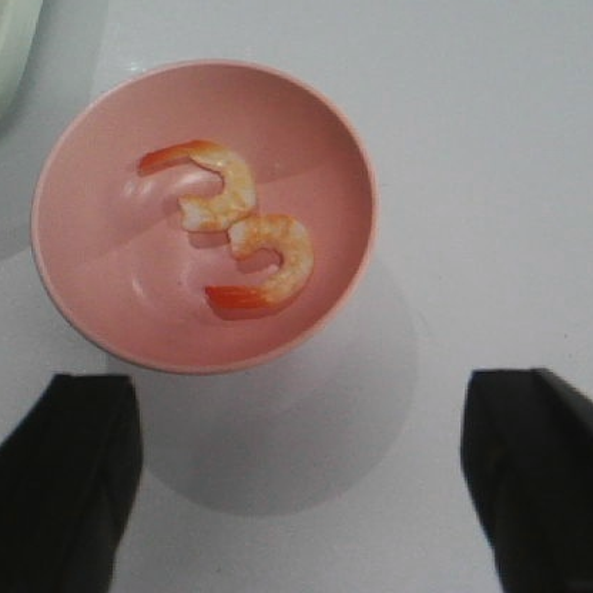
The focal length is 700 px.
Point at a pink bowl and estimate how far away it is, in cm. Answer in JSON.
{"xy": [121, 268], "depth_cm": 30.9}
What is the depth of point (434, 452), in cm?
29.3
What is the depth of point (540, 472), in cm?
8.9
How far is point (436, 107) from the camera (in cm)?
36.0
